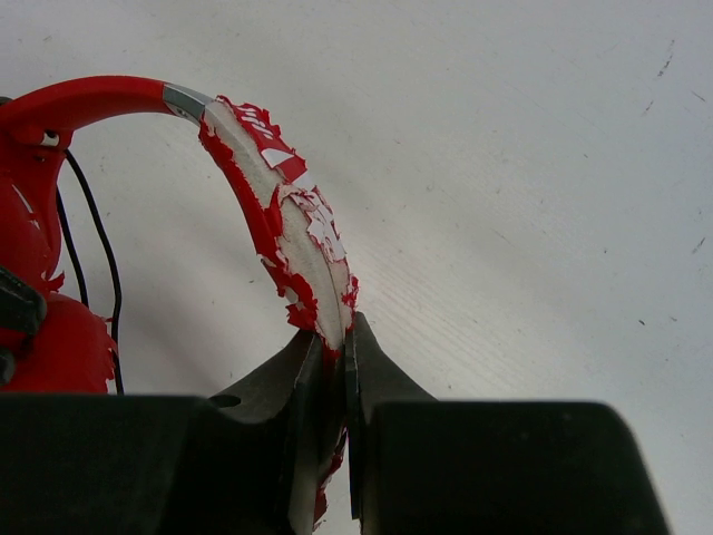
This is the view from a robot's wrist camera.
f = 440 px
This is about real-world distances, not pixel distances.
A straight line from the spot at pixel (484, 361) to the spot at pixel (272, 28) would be 281 mm long.
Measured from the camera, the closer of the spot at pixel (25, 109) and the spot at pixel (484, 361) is the spot at pixel (25, 109).
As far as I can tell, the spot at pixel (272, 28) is 320 mm from the camera.
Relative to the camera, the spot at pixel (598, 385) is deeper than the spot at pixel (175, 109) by 154 mm.
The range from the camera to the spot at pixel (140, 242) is 293 mm.
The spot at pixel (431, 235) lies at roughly 295 mm from the camera.
